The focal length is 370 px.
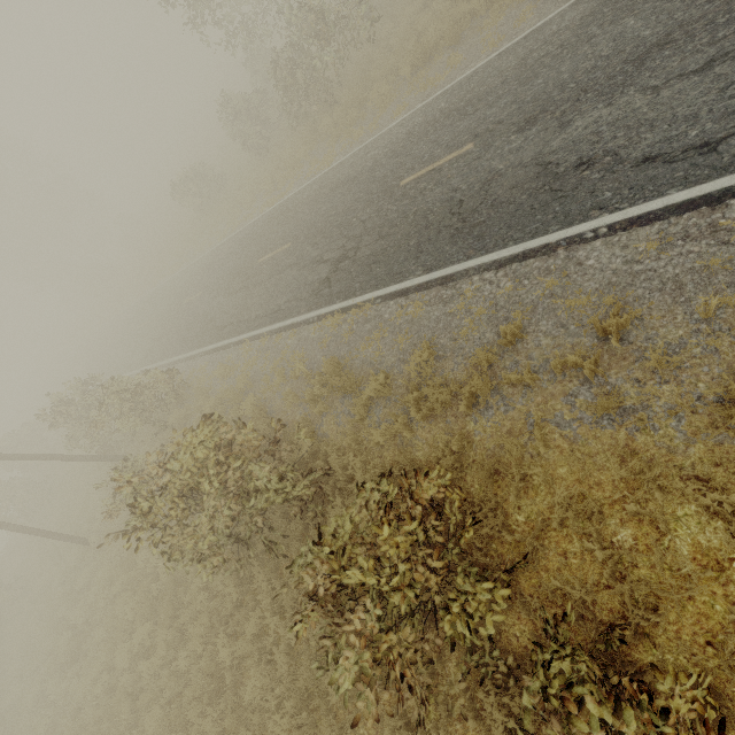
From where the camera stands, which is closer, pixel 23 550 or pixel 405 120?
pixel 405 120

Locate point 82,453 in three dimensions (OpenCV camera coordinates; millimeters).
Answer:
(-16550, 4962, 21312)

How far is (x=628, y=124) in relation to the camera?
6.53 metres

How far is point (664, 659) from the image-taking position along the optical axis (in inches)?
160

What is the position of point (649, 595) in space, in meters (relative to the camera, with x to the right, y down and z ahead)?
(3.23, 2.61, 4.21)

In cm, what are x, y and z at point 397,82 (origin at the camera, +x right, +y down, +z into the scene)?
(119, -1113, 1433)

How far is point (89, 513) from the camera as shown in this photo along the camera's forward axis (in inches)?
633

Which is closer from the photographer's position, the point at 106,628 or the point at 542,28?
the point at 542,28

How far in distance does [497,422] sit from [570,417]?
1.11 metres

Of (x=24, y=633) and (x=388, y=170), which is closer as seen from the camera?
(x=388, y=170)

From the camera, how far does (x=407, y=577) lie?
4.04 metres

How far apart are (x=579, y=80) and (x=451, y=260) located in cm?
444

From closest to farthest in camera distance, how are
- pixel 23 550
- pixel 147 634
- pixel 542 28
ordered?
pixel 542 28
pixel 147 634
pixel 23 550

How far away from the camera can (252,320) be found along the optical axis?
13688 millimetres

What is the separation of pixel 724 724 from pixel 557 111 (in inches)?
376

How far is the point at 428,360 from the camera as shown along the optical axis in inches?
303

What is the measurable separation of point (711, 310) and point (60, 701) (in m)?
19.5

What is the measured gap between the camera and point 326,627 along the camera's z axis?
14.7 ft

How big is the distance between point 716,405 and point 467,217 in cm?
577

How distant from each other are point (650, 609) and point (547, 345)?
3713 mm

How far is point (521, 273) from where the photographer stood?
23.0 feet

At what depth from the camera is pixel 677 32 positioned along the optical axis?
6605 mm

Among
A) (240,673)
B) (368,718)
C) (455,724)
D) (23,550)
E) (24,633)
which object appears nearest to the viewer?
(368,718)
